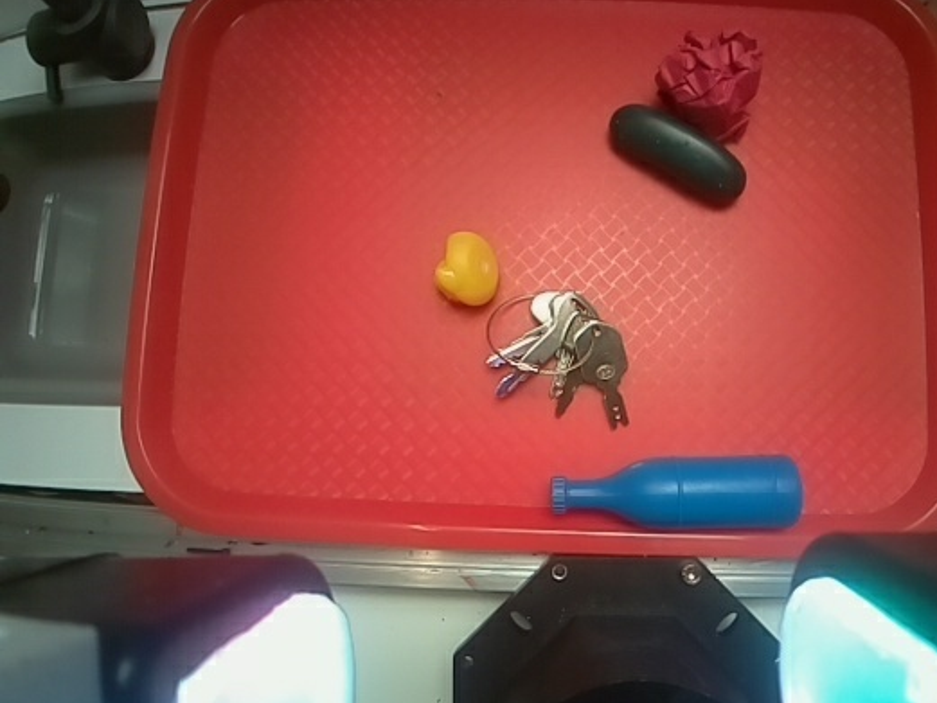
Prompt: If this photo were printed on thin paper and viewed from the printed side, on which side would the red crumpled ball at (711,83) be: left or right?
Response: Right.

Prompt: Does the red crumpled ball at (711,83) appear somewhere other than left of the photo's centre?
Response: Yes.

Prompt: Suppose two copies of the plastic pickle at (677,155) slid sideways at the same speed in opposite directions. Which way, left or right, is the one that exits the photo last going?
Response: Left.

